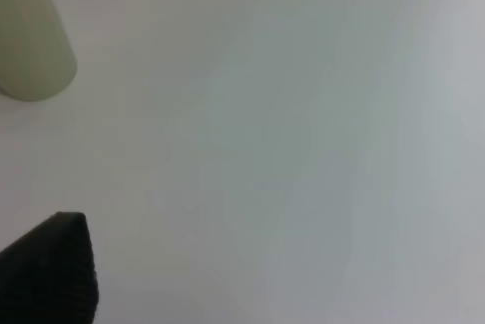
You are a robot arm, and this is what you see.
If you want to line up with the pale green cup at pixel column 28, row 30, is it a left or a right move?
left

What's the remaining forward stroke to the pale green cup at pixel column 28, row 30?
0.281 m

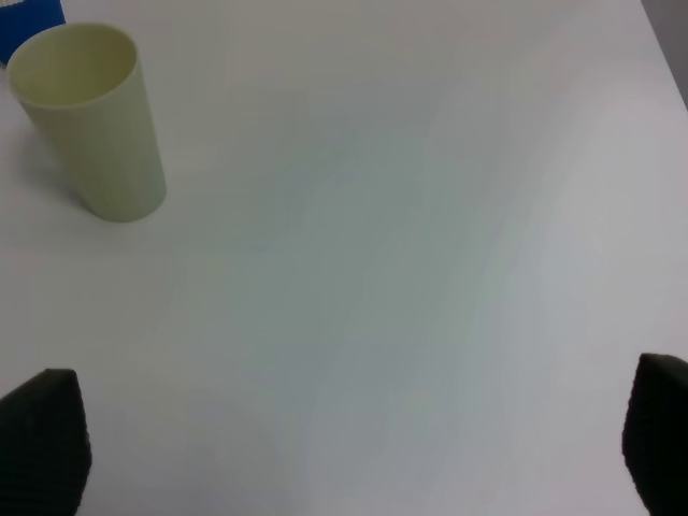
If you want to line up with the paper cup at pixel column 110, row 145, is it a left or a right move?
left

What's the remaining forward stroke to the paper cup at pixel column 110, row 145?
0.289 m

